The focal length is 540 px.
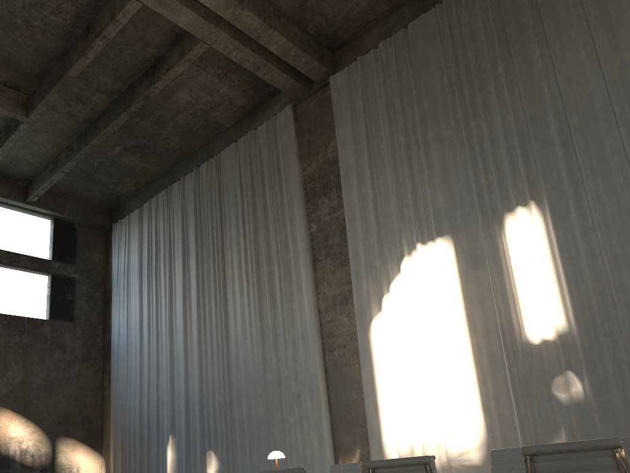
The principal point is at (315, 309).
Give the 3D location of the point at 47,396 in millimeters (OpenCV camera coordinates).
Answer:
(-7203, 2343, 14536)

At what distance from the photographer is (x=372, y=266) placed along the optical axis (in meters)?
9.77

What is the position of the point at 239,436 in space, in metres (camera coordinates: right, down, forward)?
(-1.58, 2.67, 11.34)

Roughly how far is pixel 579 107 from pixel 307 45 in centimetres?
553

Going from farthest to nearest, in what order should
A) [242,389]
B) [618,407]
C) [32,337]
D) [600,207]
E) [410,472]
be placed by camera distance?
[32,337], [242,389], [600,207], [618,407], [410,472]

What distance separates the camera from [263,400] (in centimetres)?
1095

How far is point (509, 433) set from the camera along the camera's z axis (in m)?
7.67

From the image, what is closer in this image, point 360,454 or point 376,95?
point 360,454

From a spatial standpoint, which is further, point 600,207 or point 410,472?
point 600,207

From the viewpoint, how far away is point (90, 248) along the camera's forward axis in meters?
16.6

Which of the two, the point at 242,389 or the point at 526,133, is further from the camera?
the point at 242,389

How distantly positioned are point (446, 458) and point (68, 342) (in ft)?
37.9

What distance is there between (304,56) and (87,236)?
9.43 m

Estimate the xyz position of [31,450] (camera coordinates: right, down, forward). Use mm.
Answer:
(-7298, 3616, 13898)

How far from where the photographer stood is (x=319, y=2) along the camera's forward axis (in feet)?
33.4

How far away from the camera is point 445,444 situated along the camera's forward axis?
820cm

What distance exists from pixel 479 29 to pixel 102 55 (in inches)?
288

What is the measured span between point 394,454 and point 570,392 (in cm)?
302

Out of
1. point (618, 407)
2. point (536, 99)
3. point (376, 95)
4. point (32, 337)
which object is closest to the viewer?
point (618, 407)

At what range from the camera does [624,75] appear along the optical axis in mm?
7361

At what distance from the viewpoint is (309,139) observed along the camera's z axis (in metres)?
11.5

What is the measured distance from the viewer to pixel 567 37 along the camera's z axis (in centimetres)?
796

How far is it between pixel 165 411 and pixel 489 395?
8329 millimetres
